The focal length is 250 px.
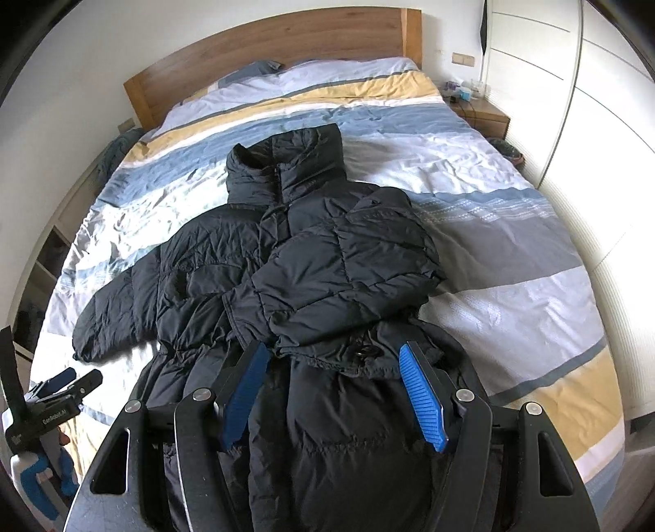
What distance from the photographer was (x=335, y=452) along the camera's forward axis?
22.2cm

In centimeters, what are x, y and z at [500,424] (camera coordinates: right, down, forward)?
(5.8, 5.0, 6.1)

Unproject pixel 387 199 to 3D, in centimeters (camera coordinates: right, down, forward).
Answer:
(9.1, -13.1, 38.8)

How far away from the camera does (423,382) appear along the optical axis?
8.4 cm

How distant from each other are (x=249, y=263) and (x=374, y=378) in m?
0.29

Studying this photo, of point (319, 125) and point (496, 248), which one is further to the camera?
point (319, 125)

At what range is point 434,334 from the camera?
0.28m

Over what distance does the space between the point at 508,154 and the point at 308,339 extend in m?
1.52

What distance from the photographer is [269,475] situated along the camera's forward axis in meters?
0.20

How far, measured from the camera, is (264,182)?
19.75 inches

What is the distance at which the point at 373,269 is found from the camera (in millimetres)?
310

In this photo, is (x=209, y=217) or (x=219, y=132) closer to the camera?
(x=209, y=217)

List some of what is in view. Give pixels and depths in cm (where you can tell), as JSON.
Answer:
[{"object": "striped bed", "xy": [512, 254], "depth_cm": 38.3}, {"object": "wooden headboard", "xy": [278, 44]}, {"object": "black puffer coat", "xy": [310, 261], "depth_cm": 33.0}]

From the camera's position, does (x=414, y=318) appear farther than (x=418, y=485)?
Yes

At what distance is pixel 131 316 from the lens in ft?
1.22

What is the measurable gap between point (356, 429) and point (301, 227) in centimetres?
33.9

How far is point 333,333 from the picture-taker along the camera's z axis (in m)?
0.29

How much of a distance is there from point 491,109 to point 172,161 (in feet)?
5.59
